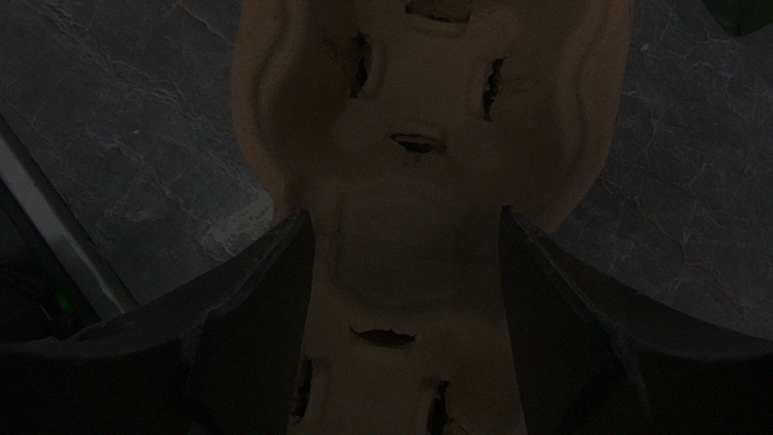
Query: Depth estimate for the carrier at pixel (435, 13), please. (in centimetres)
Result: 20.0
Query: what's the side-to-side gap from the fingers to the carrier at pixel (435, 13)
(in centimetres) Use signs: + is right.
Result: 1.0
